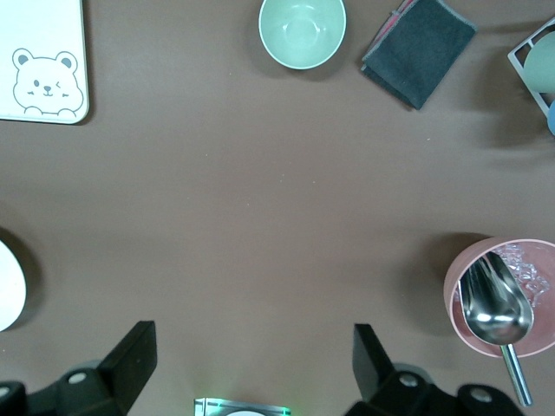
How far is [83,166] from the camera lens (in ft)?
1.872

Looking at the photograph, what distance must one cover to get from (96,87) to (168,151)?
152 mm

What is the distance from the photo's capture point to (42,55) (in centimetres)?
52.8

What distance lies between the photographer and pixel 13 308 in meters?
0.603

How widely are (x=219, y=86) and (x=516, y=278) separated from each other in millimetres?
583

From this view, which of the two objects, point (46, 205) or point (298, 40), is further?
point (46, 205)

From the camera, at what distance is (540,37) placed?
49.1 cm

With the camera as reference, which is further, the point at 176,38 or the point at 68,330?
the point at 68,330

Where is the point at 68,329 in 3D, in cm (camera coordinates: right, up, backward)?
(-41.1, -23.4, -64.6)

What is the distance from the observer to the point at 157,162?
564 millimetres

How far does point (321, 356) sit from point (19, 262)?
591mm

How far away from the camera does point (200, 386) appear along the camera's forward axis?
2.173 ft

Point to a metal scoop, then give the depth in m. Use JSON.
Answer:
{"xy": [499, 302], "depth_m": 0.522}

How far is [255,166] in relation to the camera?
558 mm

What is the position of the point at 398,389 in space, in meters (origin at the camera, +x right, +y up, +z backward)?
(0.036, -0.054, -0.100)

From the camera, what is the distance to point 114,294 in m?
0.624

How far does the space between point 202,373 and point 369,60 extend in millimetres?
633
